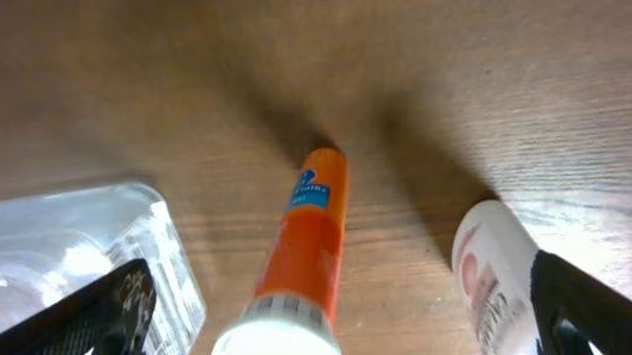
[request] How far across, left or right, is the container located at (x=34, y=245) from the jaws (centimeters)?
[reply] 12.0 cm to the left
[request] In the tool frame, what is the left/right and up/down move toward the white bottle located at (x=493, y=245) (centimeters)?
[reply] 8.0 cm to the right, 5.4 cm down
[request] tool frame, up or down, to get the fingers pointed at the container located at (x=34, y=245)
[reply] down
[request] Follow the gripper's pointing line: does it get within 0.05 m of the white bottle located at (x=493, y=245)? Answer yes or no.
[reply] no
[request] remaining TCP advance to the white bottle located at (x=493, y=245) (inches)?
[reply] around 3.0 in
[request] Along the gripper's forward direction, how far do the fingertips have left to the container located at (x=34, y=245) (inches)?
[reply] around 2.0 in
